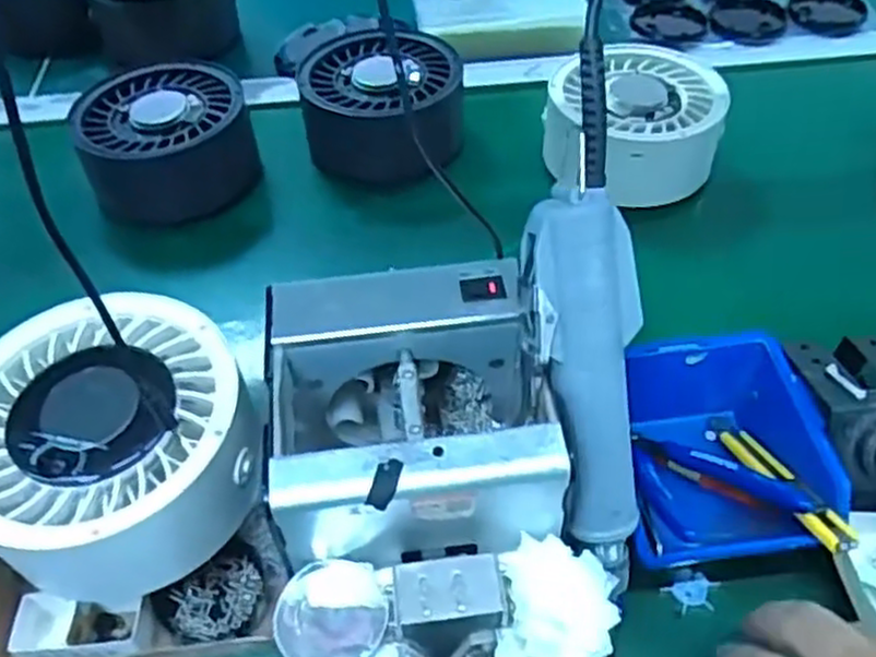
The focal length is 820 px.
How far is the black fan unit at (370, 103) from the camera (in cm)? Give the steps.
Opposite edges: (300, 100), (463, 100)
True size ≈ 14.3 cm
Apparent size = 463 − 300 = 163 px
Depth = focal length × true size / apparent size = 820 × 14.3 / 163 = 71.9 cm
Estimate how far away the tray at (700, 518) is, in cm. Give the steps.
Opposite edges: (738, 334), (738, 558)
True size ≈ 12.5 cm
Apparent size = 558 − 334 = 224 px
Depth = focal length × true size / apparent size = 820 × 12.5 / 224 = 45.8 cm
